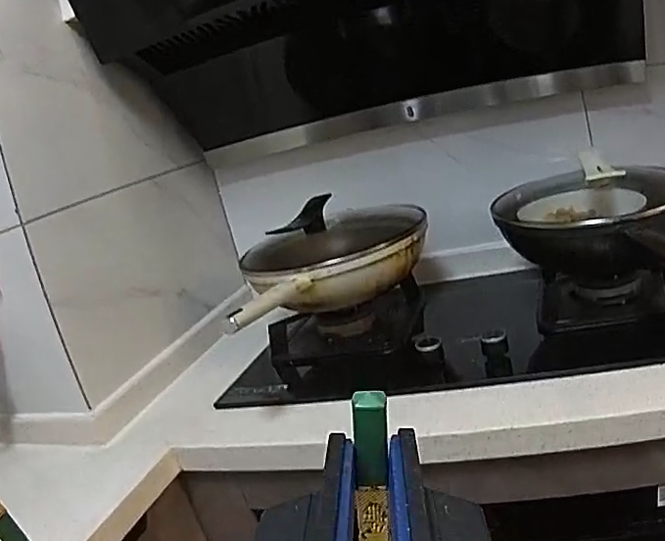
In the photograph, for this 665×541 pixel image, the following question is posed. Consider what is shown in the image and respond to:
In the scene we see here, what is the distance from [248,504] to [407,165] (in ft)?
2.355

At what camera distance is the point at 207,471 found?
81.4 centimetres

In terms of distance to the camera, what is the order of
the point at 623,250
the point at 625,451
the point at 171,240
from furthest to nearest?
the point at 171,240 > the point at 623,250 > the point at 625,451

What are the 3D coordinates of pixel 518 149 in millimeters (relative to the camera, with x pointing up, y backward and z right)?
(238, -1125, 357)

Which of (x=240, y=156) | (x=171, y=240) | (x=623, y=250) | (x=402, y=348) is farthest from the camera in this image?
(x=240, y=156)

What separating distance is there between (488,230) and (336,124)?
0.368 metres

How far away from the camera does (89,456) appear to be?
0.851 meters

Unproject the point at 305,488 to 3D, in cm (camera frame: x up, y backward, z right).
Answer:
(-29.2, -78.2, -4.0)

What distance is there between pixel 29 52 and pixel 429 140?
758 mm

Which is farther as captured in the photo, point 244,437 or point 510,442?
point 244,437

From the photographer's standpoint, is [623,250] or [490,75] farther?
[490,75]

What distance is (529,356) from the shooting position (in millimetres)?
795

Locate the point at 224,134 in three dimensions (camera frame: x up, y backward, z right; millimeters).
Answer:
(277, -1209, -221)

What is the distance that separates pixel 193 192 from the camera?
124.6 cm

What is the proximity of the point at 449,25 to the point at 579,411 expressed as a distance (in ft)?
2.201

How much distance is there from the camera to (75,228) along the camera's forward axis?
2.993ft

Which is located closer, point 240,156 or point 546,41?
point 546,41

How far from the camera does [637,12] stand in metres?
0.858

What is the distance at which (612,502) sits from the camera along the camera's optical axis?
2.157 feet

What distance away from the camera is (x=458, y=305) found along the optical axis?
3.430 ft

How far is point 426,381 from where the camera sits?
810 millimetres

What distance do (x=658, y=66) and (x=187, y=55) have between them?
0.877 metres

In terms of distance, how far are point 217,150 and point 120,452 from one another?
67.3 cm
